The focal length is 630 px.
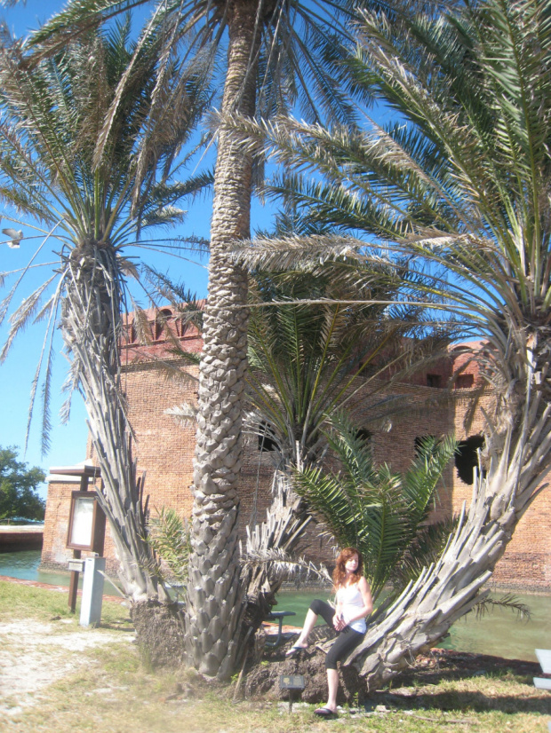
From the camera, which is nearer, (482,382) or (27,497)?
(482,382)

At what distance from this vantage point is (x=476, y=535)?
518cm

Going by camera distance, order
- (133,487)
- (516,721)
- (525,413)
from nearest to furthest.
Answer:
(516,721) → (525,413) → (133,487)

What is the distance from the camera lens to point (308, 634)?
5078 millimetres

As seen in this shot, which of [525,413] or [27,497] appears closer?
[525,413]

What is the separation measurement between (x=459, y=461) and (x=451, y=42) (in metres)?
14.9

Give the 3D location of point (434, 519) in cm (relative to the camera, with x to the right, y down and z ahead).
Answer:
(424, 410, 1688)

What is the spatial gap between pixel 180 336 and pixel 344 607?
1001 centimetres

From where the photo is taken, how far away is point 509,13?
14.6 feet

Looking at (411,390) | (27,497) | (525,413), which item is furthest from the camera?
(27,497)

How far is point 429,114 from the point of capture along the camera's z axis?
5363mm

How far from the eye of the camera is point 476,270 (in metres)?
5.57

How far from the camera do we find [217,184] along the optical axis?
6.24m

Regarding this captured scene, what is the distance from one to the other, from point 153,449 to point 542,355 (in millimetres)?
10290

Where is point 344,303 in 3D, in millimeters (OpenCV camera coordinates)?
(767, -698, 7039)

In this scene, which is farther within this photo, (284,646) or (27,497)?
(27,497)

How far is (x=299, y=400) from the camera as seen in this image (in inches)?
305

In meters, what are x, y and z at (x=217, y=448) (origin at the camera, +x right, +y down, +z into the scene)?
(-0.51, 0.72, 5.51)

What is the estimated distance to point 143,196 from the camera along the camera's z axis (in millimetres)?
7520

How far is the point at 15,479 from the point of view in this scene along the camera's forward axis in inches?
1316

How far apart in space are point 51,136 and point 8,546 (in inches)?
669

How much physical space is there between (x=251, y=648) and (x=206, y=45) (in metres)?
6.47

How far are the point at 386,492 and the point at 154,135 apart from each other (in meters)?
4.34
